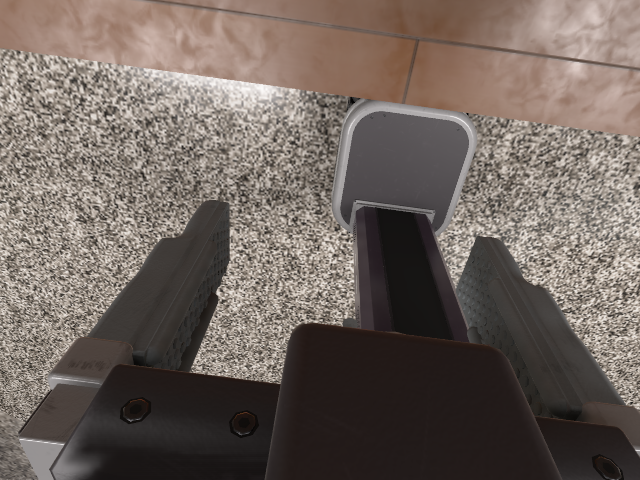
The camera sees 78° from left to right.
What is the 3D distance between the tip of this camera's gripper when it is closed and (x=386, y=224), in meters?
1.033

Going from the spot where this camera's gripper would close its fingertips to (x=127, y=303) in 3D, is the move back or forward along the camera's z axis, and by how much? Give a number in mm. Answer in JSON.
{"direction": "back", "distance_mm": 61}

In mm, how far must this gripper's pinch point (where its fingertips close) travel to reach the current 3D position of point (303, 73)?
428

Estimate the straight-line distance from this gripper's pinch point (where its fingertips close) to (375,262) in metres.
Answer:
0.851

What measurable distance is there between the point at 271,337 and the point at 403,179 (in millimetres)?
1129

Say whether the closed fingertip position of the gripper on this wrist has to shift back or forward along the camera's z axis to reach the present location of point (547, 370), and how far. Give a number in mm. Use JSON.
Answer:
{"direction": "back", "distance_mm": 61}

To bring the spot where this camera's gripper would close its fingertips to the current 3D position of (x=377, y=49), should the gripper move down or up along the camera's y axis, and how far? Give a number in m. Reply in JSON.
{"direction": "up", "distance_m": 0.246}

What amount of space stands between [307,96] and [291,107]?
0.222 ft

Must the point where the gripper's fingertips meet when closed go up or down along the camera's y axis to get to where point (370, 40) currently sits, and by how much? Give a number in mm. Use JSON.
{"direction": "up", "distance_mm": 255}

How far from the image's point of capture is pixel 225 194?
1.563 m

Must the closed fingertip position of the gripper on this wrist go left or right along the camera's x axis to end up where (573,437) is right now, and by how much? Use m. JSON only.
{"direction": "right", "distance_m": 0.034}

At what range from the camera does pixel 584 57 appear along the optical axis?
19.41 inches

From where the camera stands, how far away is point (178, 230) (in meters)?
1.666

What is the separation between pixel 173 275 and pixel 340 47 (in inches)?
18.67

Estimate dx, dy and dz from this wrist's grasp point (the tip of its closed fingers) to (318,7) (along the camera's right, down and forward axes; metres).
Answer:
(-0.013, -0.287, 0.323)

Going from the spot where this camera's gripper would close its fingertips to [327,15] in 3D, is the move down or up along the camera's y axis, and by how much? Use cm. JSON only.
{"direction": "up", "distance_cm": 28.0}

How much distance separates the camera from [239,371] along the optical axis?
2.126 metres

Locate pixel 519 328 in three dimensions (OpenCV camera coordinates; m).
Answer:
(0.056, 0.025, 0.109)

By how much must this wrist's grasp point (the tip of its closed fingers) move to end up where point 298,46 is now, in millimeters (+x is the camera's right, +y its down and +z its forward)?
(-39, -252, 347)

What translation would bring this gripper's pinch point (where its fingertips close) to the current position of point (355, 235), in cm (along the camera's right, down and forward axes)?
(9.5, -1.7, 102.4)
